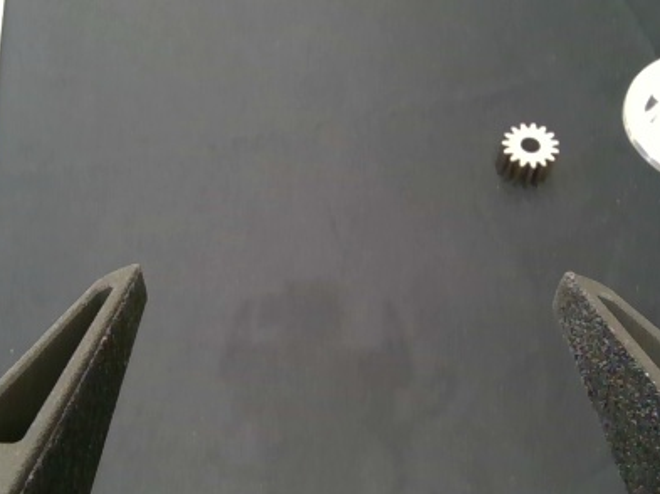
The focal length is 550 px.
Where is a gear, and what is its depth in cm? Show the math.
Location: (531, 145)
Opposite edges: (518, 181), (537, 126)
Size in pixels = √((537 - 518)² + (181 - 126)²) = 58 px
Physical size ≈ 4.5 cm
Distance from the camera = focal length × physical size / size in pixels = 550 × 4.5 / 58 = 42.7 cm
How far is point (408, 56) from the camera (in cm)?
49.7
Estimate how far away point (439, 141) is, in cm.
45.6
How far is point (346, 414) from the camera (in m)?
0.375
